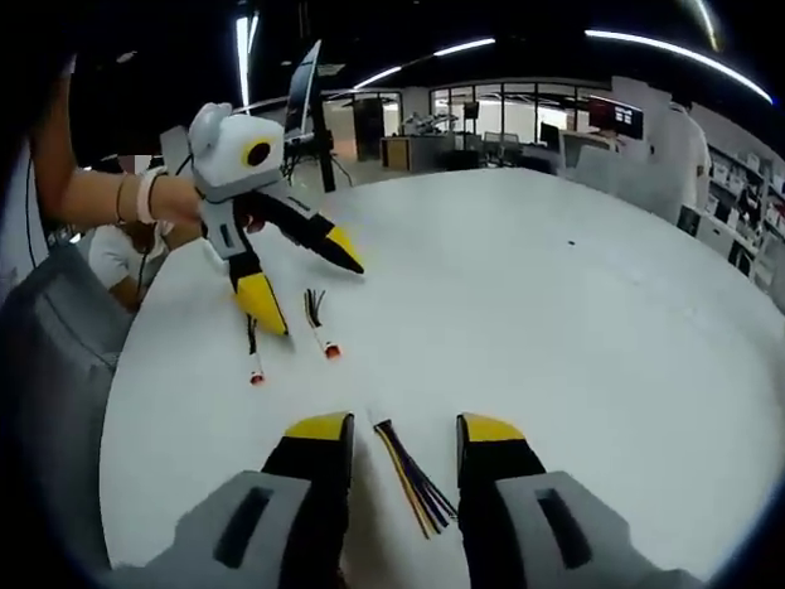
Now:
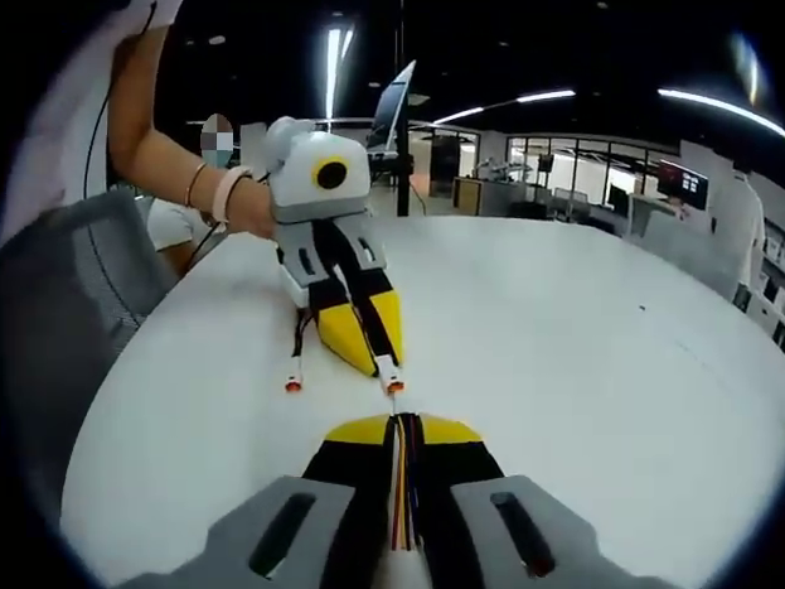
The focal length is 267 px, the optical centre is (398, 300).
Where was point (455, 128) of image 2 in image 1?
[375, 89]
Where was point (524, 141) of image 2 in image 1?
[447, 92]
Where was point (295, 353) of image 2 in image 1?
[252, 350]
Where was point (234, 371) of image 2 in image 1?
[207, 380]
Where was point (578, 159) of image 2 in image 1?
[505, 102]
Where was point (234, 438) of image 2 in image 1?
[223, 436]
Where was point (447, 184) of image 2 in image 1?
[375, 145]
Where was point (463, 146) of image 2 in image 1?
[385, 106]
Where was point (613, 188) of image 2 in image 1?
[543, 126]
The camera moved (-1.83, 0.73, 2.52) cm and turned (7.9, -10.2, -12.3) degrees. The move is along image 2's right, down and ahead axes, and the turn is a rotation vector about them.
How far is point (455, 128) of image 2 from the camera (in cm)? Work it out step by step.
Same point in image 1: (375, 89)
Lens distortion: too large to triangulate
Estimated depth ≈ 518.1 cm
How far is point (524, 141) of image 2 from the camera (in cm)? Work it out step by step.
Same point in image 1: (447, 92)
Lens distortion: too large to triangulate
Estimated depth ≈ 506.2 cm
